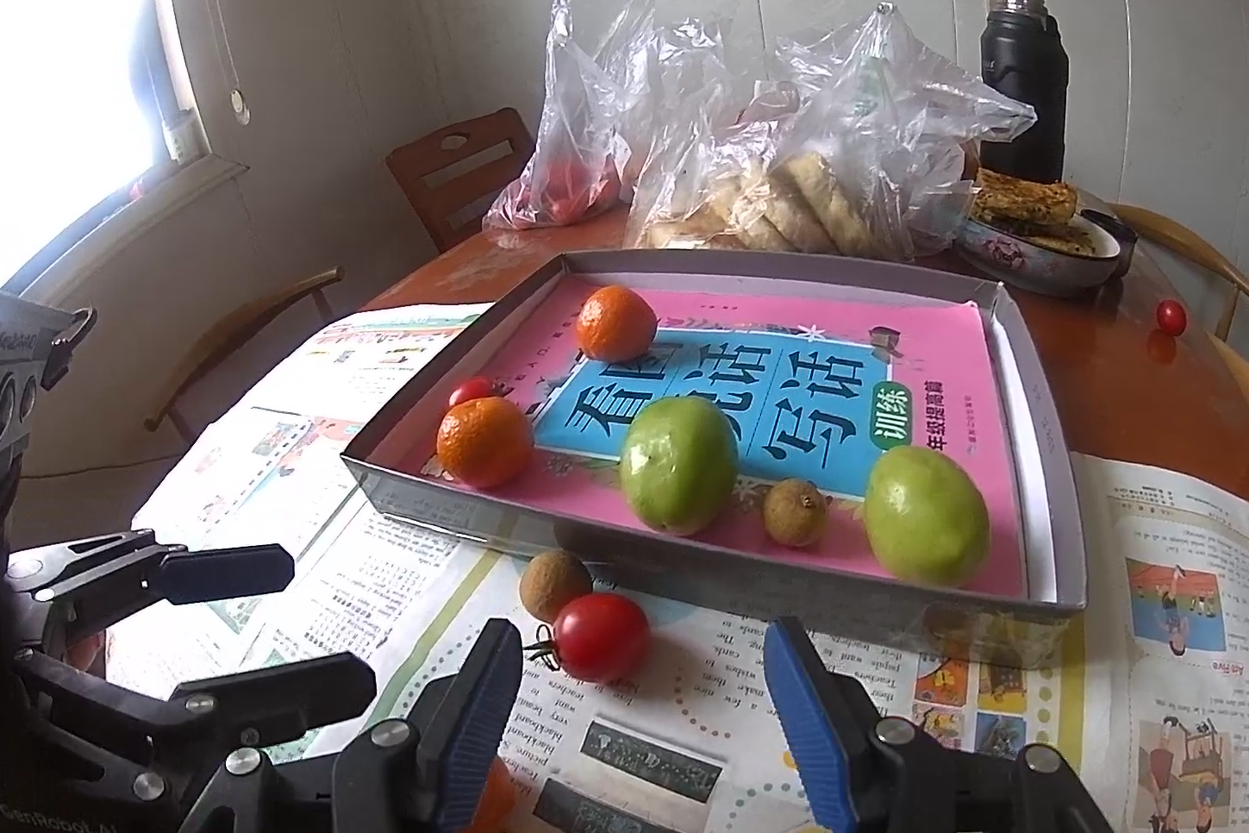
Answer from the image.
Wider than 3 in? I mean the loose tomato at 601,635.
Nope.
Give me the direct distance from the loose tomato at 601,635 to the box at 869,579. Round it. Tell me briefly.
Best guess: 3 in.
depth check: the box at 869,579 vs the pink book at 953,354, which is farther
Tell me briefly.
The pink book is more distant.
